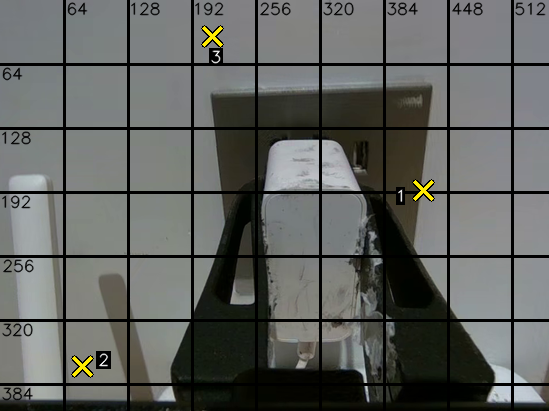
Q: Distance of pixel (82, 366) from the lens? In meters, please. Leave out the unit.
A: 0.235
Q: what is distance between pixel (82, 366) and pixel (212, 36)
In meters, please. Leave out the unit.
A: 0.211
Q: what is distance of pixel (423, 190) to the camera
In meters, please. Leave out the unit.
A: 0.183
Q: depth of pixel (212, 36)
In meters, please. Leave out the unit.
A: 0.167
